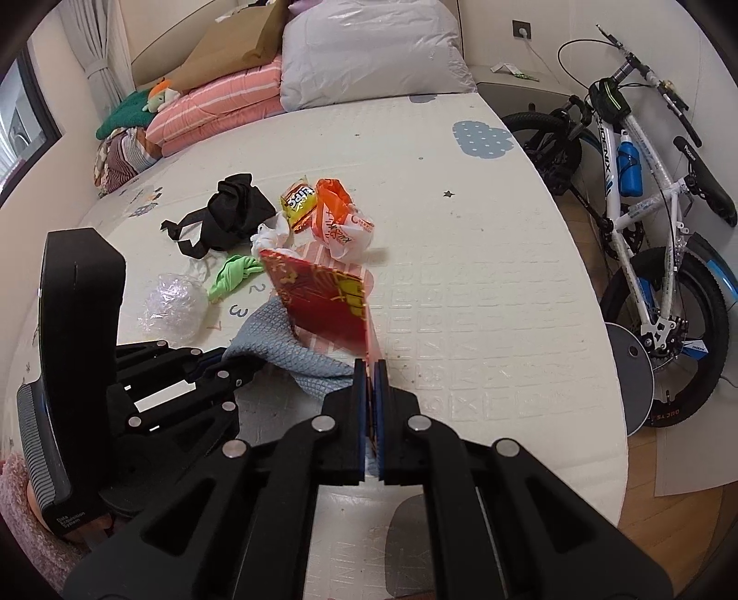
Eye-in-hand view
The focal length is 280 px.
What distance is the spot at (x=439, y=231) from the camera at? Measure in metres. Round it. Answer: 0.29 m
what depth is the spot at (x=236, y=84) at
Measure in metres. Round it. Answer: 0.59 m
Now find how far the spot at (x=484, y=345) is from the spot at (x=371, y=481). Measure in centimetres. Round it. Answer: 13 cm
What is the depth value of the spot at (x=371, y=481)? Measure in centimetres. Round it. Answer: 17 cm
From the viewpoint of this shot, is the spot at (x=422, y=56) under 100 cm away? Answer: Yes
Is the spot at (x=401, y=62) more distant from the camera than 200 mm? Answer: Yes
